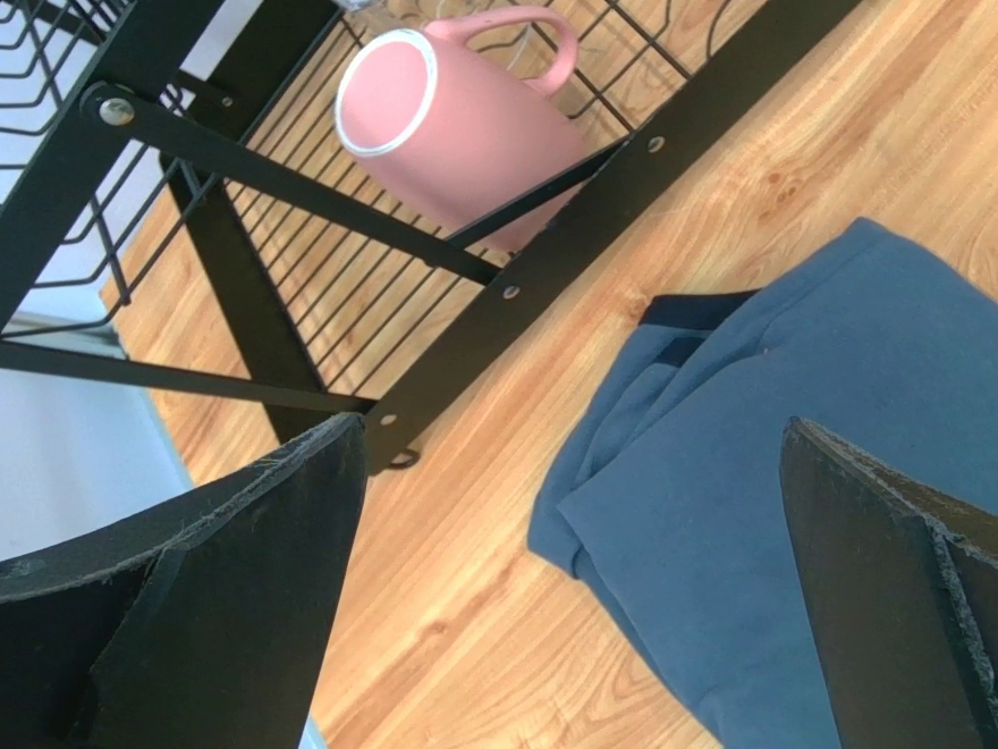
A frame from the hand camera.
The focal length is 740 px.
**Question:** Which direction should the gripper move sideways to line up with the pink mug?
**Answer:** left

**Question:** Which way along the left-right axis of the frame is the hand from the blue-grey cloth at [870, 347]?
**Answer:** left

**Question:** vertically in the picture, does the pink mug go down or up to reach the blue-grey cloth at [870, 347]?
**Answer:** down

